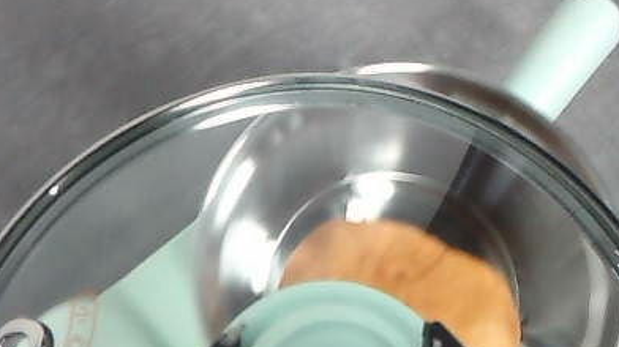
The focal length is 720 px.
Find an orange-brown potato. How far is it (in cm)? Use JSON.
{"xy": [423, 279], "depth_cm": 17.6}
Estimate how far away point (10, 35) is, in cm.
44.3
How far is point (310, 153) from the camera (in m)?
0.174
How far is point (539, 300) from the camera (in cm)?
16.8
